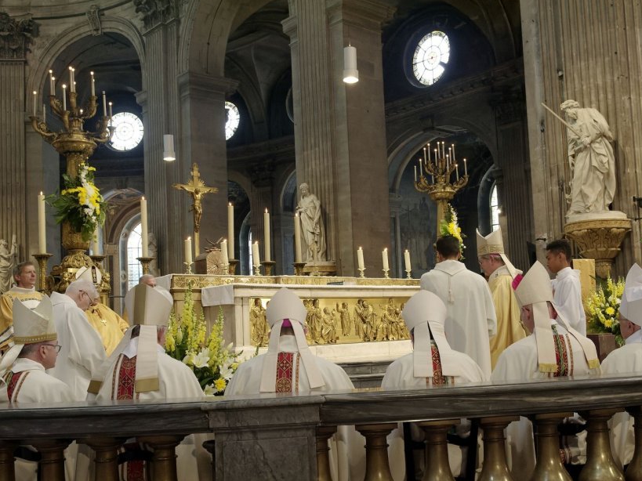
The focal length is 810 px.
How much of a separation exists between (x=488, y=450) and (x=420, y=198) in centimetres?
2863

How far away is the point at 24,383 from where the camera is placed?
3.93 meters

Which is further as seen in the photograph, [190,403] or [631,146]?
[631,146]

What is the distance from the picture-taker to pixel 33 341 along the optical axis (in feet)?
13.4

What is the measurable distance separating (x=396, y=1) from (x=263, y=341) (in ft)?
63.2

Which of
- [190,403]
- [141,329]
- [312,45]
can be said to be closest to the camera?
[190,403]

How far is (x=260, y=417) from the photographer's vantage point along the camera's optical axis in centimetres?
278

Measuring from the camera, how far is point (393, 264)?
1076 inches

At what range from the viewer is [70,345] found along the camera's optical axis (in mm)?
5254

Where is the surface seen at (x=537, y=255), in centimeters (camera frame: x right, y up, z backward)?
(289, -20, -1062)

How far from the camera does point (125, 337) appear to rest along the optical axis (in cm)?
409

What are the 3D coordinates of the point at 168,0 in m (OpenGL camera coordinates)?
(-4.09, 6.46, -22.28)

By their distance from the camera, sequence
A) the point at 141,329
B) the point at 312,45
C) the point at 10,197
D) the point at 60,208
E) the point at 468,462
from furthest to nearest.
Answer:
the point at 10,197
the point at 312,45
the point at 60,208
the point at 141,329
the point at 468,462

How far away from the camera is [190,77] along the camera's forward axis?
842 inches

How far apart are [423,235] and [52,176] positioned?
13.6 meters

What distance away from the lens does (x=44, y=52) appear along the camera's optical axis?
80.1 feet

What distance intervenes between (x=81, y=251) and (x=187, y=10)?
50.7 ft

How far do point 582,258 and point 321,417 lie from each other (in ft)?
27.1

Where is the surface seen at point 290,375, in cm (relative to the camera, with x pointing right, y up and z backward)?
(-15, -66, -396)

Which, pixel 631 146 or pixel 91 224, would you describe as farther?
pixel 631 146

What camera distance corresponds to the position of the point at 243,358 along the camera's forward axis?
847 cm

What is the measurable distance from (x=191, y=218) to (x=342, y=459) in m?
17.7

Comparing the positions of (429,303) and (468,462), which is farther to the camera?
(429,303)
